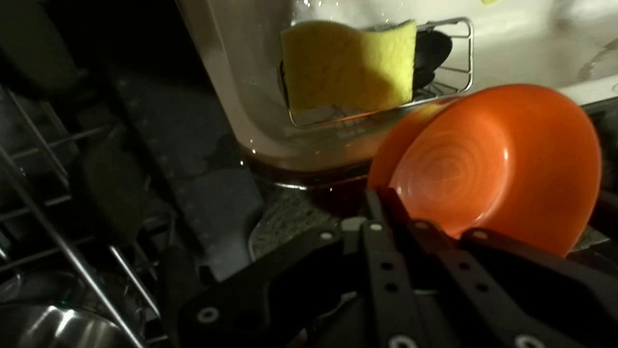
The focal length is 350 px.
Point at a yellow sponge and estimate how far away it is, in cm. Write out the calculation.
Pixel: (347, 63)
Endpoints: (283, 66), (413, 66)
Size in pixels = 413 - 283 = 130 px
Actual size ≈ 11.5 cm
Depth = focal length × actual size / size in pixels = 350 × 11.5 / 130 = 31.0 cm
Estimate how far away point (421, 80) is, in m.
0.348
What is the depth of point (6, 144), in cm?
19.8
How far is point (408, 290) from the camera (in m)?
0.088
